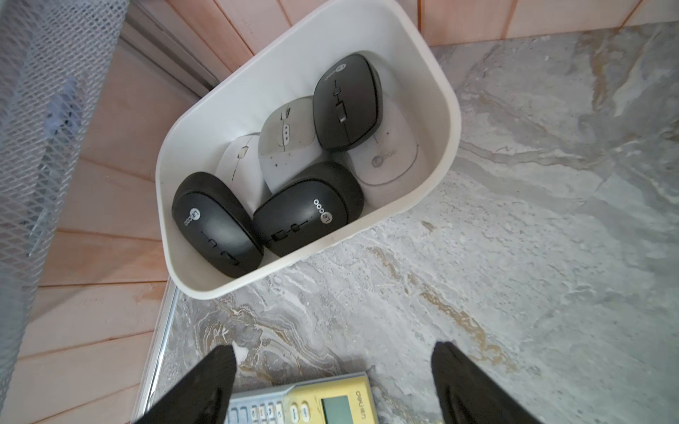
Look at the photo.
How far must the arm move sideways so the gripper is aligned with the black mouse located at (308,210)? left 0.8 in
What two moves in the plane perpendicular to the gripper's axis would put the TCP in line with the white storage box located at (452,110)? right 2.7 in, then up 3.0 in
Gripper-frame vertical error to the black mouse located at (308,210)? up 0.3 in
Would a 5.3 in advance of the TCP along its approach vector fall short of the black mouse located at (308,210)? Answer yes or no. no
What's the depth of the white storage box located at (452,110) in this frame? 5.5 in
